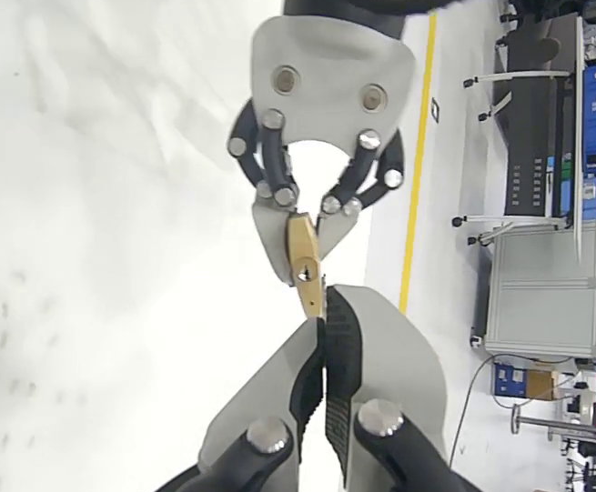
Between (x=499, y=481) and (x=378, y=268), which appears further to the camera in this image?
(x=499, y=481)

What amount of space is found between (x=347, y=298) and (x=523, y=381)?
367.3 cm

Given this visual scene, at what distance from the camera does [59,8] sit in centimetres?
28.2

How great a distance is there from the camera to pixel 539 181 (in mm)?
2946

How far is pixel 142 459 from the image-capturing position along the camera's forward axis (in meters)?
0.282

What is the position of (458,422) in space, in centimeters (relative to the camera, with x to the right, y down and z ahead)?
(108.5, 116.5, 274.7)

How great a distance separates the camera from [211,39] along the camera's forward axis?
37.8 centimetres

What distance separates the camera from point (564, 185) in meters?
2.839

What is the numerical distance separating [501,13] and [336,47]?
498.0 centimetres

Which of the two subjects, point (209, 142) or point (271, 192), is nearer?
point (271, 192)

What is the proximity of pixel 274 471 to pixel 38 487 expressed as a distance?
0.762ft

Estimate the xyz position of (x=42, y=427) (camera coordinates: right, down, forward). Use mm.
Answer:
(-148, 104, 236)

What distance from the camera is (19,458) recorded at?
224 millimetres

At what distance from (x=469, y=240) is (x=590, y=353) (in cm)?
106.4

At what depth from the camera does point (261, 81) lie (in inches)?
7.81

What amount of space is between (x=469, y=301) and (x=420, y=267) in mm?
857

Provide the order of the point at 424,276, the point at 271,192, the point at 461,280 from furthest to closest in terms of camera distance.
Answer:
the point at 461,280, the point at 424,276, the point at 271,192

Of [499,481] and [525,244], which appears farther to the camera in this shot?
[499,481]

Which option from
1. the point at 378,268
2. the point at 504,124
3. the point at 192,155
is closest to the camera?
the point at 192,155

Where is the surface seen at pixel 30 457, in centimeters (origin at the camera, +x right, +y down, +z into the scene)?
(-15.2, 11.9, 22.8)

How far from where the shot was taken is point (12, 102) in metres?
0.253

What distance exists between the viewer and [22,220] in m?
0.247

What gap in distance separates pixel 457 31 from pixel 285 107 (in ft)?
11.641
